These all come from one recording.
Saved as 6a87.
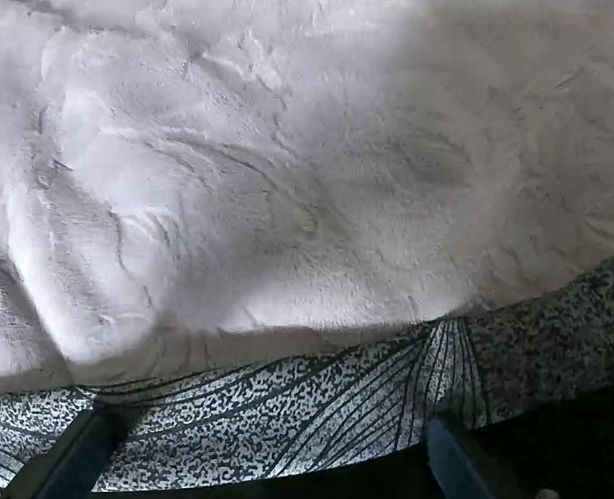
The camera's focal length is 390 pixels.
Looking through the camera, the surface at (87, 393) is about 10.0 cm away.
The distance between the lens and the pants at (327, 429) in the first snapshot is 10.1 cm.
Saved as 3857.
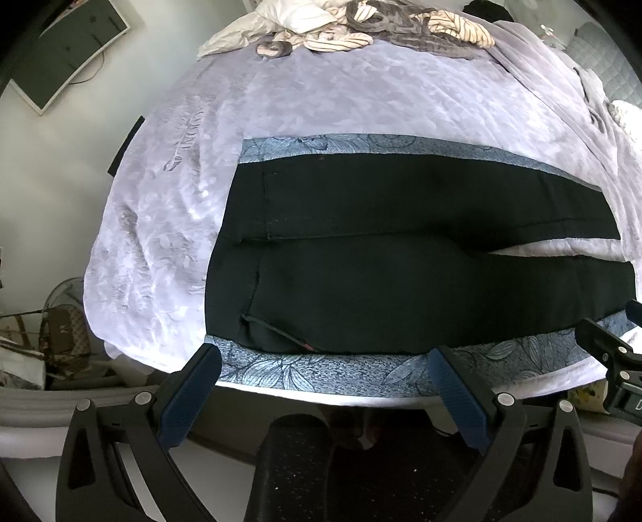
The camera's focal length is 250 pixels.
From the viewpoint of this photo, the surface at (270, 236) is 29.4 cm away.
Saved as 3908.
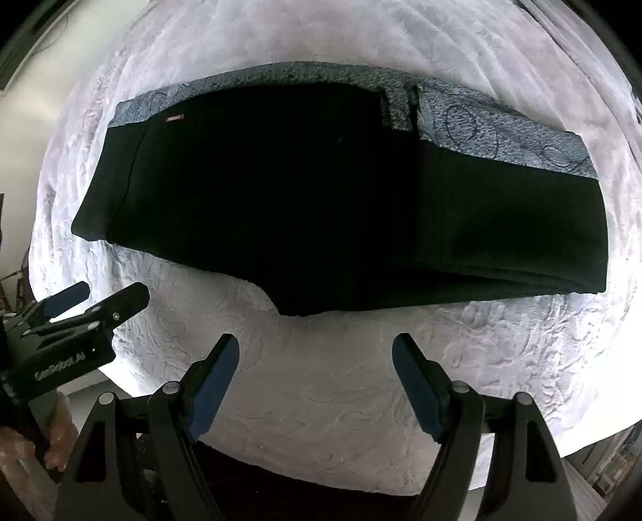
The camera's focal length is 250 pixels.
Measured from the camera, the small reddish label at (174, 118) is 17.7 cm away.
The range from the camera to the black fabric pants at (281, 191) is 16.5 cm.
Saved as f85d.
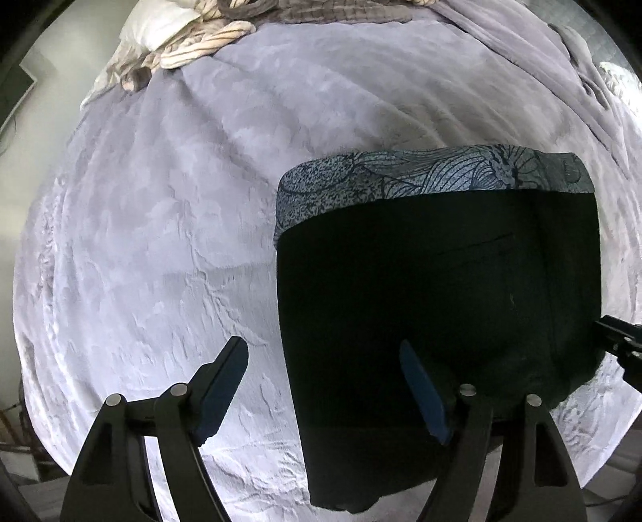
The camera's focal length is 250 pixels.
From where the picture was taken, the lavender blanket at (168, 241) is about 19.2 cm away.
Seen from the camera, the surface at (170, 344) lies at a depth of 17.9 cm.
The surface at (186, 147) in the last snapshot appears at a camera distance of 21.0 cm.
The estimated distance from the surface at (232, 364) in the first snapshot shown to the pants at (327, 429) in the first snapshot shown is 3.2 cm.
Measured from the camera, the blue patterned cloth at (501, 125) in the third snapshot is 12.5 cm away.
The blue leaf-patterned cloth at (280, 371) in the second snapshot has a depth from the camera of 23.0 cm.
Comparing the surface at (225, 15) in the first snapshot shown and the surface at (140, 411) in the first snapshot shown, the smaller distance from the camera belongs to the surface at (140, 411) in the first snapshot shown.
